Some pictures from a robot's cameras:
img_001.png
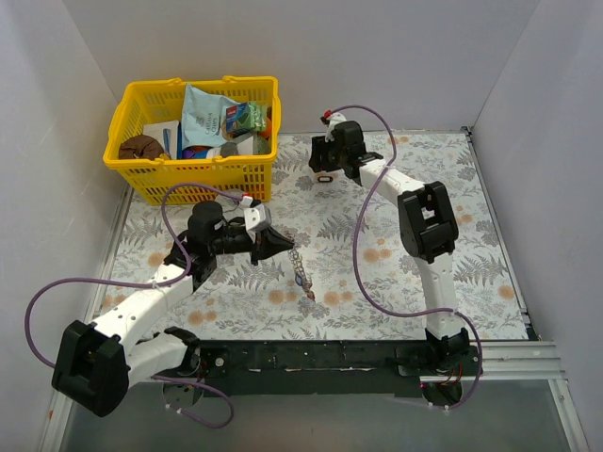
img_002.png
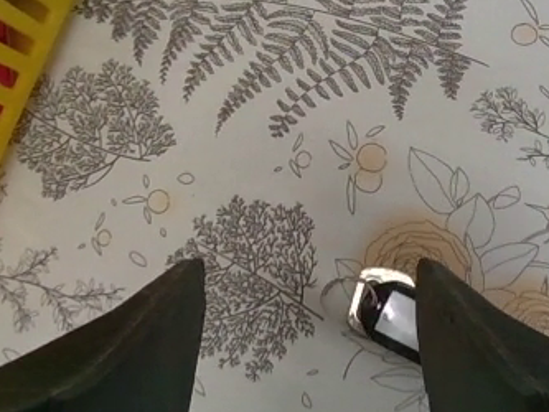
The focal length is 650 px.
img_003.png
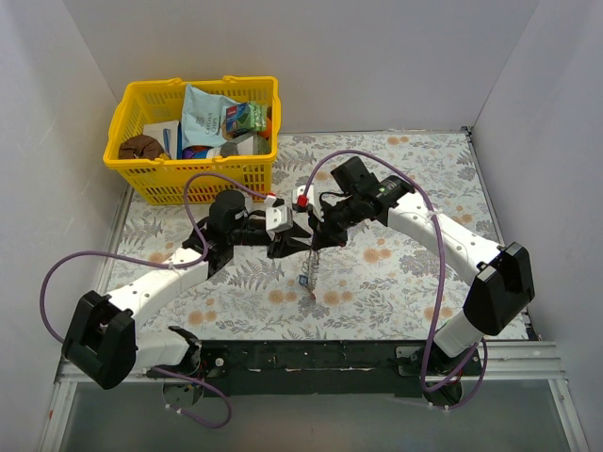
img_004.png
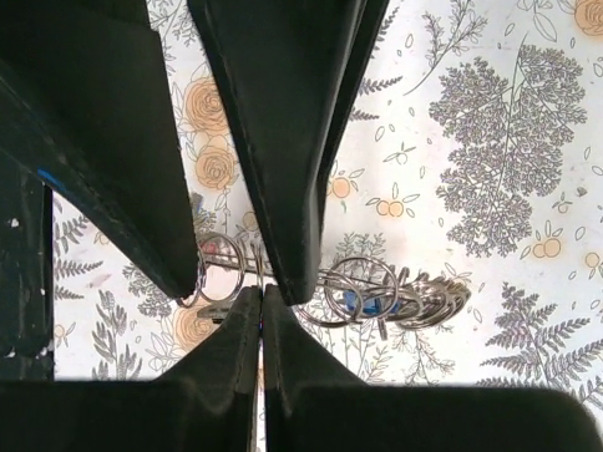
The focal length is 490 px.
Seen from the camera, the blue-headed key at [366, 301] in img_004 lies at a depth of 31.2 centimetres.
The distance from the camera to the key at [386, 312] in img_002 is 21.4 centimetres.
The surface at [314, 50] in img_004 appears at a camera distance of 6.2 centimetres.
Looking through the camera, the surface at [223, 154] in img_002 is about 24.1 centimetres away.
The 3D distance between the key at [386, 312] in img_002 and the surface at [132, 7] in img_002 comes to 15.4 centimetres.
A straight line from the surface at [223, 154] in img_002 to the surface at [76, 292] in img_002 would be 7.7 centimetres long.
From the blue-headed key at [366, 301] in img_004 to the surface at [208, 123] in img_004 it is 15.4 centimetres.
